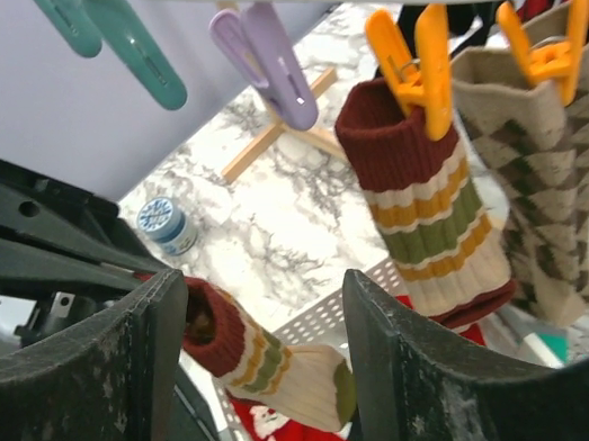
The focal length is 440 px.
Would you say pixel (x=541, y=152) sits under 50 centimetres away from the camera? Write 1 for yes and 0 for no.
1
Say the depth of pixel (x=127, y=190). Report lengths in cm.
85.3
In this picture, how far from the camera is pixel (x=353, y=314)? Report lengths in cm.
12.8
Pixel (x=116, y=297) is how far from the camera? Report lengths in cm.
22.8
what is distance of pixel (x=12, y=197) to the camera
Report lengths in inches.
8.3
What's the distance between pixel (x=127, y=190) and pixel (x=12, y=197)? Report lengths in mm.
672
